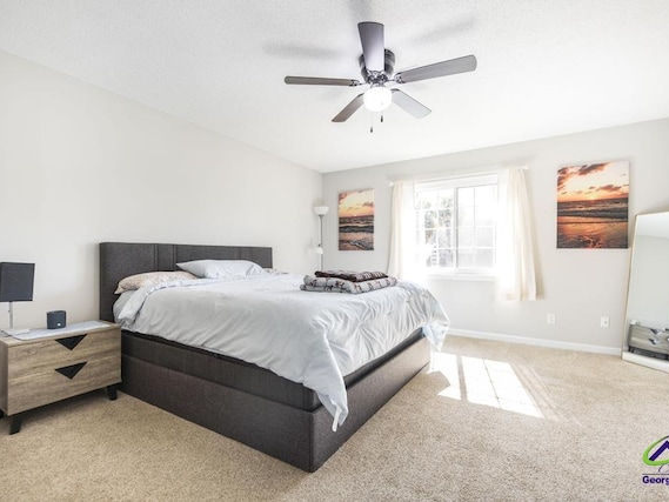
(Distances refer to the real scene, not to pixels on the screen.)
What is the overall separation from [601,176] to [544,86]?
1606mm

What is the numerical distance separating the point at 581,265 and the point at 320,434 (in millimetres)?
3624

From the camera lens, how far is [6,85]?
2344 mm

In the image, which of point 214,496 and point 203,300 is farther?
point 203,300

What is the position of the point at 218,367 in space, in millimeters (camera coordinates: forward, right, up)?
(2034, -711, -713)

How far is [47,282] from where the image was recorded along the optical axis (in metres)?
2.53

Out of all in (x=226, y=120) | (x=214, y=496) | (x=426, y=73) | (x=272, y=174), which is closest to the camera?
(x=214, y=496)

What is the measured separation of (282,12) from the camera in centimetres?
190

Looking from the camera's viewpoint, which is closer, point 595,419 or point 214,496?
point 214,496

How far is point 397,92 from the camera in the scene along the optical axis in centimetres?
235

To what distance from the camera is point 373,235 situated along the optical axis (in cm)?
512

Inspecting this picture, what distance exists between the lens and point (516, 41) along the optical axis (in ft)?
7.00

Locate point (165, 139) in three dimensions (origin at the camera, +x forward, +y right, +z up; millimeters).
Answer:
(3317, -1686, 1113)

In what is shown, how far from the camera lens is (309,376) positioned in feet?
5.28

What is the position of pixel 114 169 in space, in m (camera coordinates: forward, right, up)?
(2.93, -1.93, 0.71)

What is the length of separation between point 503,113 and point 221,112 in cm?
278

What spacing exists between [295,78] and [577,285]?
3754mm

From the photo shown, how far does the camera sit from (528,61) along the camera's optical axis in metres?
2.35

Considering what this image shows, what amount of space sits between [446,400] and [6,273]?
10.1 feet

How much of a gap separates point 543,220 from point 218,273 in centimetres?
373

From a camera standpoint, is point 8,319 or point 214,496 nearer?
point 214,496

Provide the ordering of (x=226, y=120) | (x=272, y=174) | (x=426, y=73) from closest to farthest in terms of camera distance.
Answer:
(x=426, y=73) < (x=226, y=120) < (x=272, y=174)

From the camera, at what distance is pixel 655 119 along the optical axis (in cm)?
337
